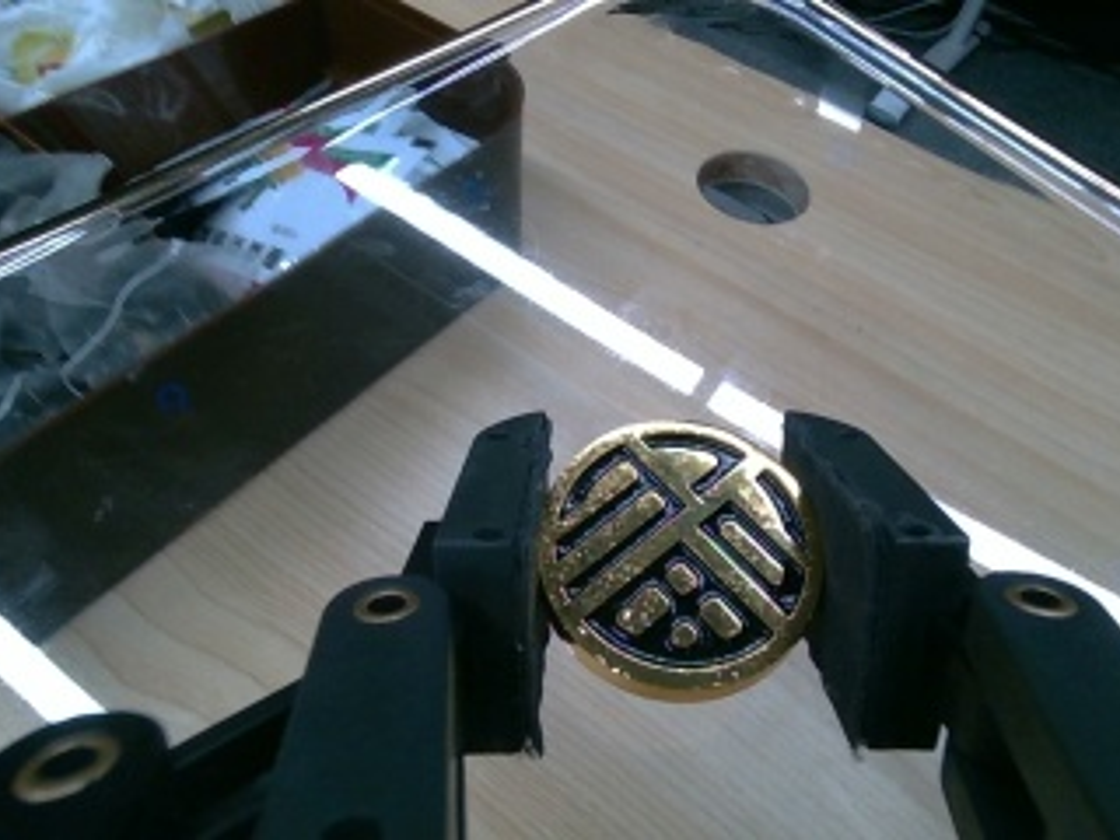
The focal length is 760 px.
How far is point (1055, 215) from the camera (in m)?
0.342
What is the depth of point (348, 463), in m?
0.236
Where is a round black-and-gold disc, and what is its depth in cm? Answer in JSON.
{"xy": [680, 579], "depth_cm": 8.2}
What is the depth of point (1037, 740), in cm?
5.5
